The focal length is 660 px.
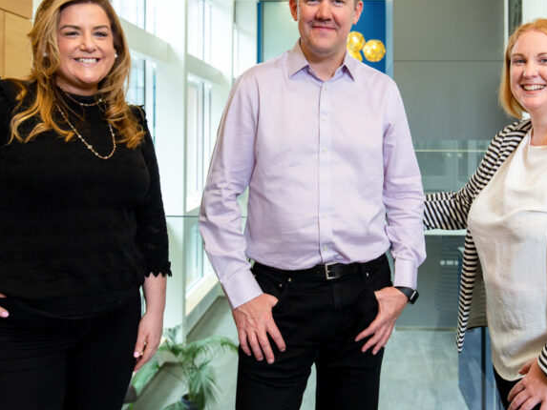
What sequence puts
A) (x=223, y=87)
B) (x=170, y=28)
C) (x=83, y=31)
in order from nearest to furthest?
(x=83, y=31) → (x=170, y=28) → (x=223, y=87)

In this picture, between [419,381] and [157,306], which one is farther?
[419,381]

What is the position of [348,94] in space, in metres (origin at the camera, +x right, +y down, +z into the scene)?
(0.19, -0.27, 1.60)

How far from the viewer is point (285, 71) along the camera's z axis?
1.59m

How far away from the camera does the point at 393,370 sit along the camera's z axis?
2.17 meters

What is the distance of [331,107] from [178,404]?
169 centimetres

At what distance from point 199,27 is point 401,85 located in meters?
4.14

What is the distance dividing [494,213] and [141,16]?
23.6 ft

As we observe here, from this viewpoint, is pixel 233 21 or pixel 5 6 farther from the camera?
pixel 233 21

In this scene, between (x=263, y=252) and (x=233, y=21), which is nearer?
(x=263, y=252)

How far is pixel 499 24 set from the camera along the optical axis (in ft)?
28.7

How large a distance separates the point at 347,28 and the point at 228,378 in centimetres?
148

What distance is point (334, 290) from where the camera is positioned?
1.52 meters

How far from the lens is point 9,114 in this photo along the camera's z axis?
134 cm

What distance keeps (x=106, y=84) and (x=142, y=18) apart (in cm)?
685

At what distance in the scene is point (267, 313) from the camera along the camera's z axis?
1501 mm

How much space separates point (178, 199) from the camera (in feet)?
26.7

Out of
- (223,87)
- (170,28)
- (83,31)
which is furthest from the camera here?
(223,87)

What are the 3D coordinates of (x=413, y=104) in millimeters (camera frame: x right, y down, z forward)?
(1900, -1363, 8815)

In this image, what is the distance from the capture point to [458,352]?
6.12 ft

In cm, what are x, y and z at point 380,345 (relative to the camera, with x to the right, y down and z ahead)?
(25, 33, 156)

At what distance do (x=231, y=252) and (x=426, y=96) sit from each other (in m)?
7.79

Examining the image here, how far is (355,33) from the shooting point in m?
9.51
